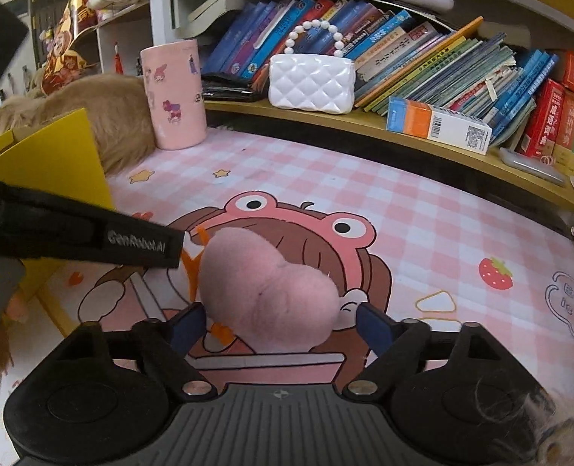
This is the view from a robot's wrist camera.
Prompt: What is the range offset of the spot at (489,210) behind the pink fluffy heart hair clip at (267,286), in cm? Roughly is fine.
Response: 15

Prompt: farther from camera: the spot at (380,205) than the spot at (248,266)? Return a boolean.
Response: true

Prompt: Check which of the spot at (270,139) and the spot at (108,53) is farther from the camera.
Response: spot at (108,53)

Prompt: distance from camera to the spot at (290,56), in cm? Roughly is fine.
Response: 35

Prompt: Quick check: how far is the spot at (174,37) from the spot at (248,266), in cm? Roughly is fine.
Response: 52

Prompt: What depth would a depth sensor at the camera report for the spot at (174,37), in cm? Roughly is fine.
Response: 41

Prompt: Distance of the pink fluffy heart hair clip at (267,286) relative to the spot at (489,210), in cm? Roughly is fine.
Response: 29

